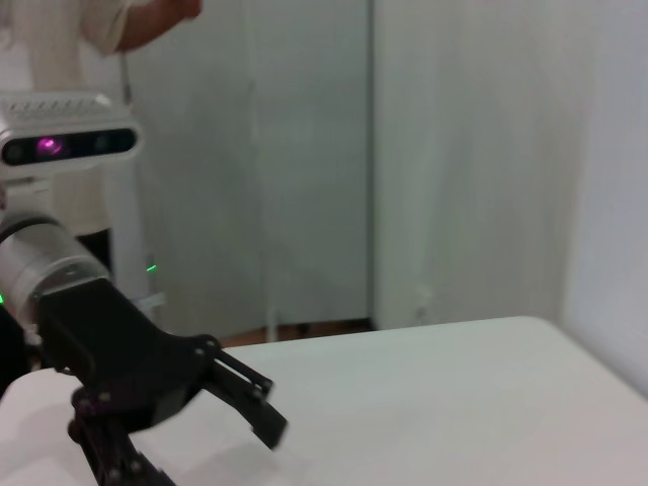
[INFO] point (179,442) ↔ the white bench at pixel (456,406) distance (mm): 261
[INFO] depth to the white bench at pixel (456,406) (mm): 597
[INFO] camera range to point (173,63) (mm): 1572
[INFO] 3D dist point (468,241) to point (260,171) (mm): 725
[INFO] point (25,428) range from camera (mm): 567
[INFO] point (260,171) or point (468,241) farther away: point (260,171)
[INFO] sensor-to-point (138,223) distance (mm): 1773
